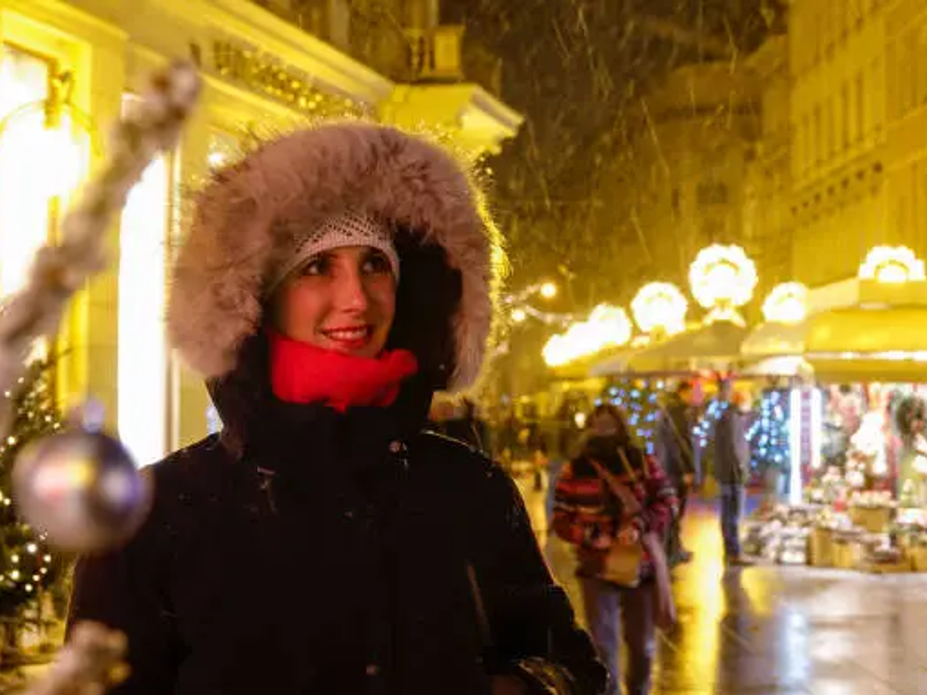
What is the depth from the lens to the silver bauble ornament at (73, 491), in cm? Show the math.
Edge pixels: (12, 488), (149, 488)
Real span across the view ≈ 7.2 cm
Apparent span = 149 - 12 = 137 px
Focal length ≈ 1780 px
Depth = focal length * real span / apparent span = 1780 * 7.2 / 137 = 93.5 cm
